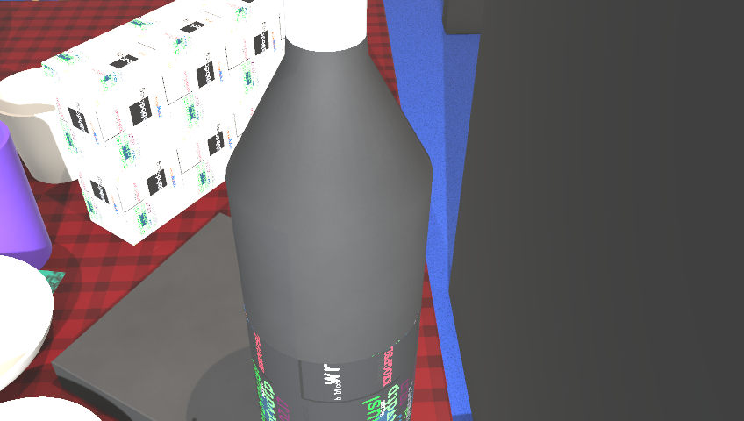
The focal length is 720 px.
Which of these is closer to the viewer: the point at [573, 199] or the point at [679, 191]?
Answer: the point at [679, 191]
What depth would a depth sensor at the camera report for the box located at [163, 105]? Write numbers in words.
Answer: twenty-two inches
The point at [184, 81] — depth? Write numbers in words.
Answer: twenty-three inches
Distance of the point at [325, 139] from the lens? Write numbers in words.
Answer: ten inches
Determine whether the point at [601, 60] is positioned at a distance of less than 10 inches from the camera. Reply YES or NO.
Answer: NO
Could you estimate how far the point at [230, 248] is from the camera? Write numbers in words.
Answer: twenty-two inches
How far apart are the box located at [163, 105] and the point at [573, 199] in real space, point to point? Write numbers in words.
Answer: fifteen inches
